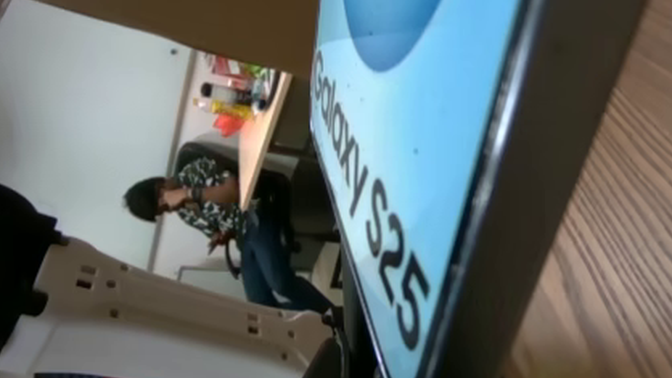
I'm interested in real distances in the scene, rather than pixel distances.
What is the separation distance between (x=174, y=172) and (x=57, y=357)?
2.478 metres

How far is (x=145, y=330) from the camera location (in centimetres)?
30.2

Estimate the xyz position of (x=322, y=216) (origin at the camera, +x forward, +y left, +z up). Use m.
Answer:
(2.764, 0.067, -0.140)

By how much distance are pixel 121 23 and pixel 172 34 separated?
0.213 ft

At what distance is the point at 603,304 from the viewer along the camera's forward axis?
0.346m

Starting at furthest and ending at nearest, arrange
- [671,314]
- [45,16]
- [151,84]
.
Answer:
[151,84] → [45,16] → [671,314]

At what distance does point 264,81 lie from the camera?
2.073m

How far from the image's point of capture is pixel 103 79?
2358 millimetres

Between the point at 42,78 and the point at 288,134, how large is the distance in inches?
42.87

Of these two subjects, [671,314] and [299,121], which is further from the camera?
[299,121]

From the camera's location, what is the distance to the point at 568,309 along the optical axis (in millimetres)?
375

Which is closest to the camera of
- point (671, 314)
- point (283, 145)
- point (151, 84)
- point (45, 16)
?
point (671, 314)

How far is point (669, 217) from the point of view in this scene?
1.010 ft

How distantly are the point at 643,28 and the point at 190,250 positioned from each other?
2.838 metres

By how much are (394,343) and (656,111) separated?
0.336 m

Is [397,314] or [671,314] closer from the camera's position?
[397,314]

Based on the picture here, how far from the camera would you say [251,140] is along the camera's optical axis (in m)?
2.370

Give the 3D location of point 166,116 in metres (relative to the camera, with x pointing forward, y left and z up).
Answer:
(2.521, 0.802, 0.347)

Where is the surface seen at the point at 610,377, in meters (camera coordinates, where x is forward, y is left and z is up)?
(0.333, -0.180, -0.123)

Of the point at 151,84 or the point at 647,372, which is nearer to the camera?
the point at 647,372

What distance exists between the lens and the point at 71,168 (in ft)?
8.355

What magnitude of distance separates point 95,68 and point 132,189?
59.6cm

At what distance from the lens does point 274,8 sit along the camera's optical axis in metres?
0.726
